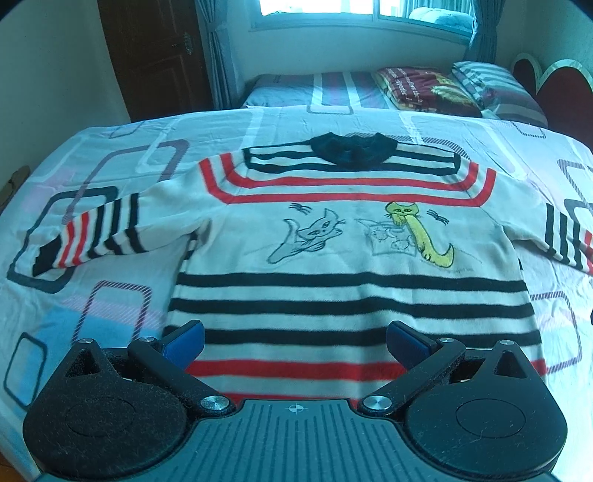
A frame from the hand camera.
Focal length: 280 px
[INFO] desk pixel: Not visible
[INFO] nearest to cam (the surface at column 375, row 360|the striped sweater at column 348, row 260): surface at column 375, row 360
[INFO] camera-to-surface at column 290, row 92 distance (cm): 140.7
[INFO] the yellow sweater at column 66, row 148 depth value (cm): Yellow sweater not visible
